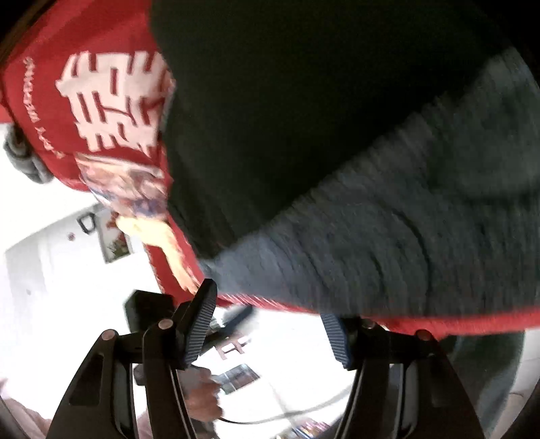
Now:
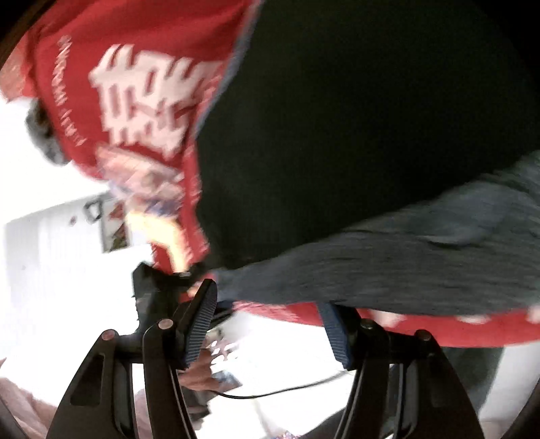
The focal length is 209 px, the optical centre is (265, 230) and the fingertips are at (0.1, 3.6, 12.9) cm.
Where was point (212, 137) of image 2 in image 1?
[173, 127]
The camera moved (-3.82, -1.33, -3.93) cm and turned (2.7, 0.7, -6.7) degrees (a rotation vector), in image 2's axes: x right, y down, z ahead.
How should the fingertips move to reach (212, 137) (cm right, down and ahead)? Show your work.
In image 1: (173, 127)
Lens distortion: too large to triangulate
Estimated depth ≈ 29.9 cm
Right of the camera ≈ -8.5 cm
Down from the camera ≈ -14.7 cm
From the fingertips = (right, down, depth) − fingertips = (-8.5, -14.7, 29.9) − (0.1, 3.6, 12.9) = (-8.6, -18.3, 17.0) cm
Is that point where the fingertips would close? no
